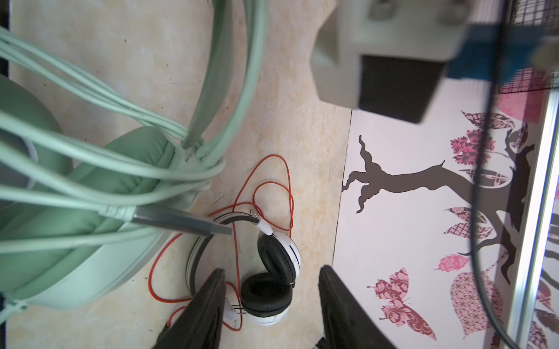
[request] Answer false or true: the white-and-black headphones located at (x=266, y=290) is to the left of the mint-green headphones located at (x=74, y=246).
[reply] false
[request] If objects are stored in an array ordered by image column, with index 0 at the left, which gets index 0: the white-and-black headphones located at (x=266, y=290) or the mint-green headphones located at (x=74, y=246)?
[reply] the mint-green headphones
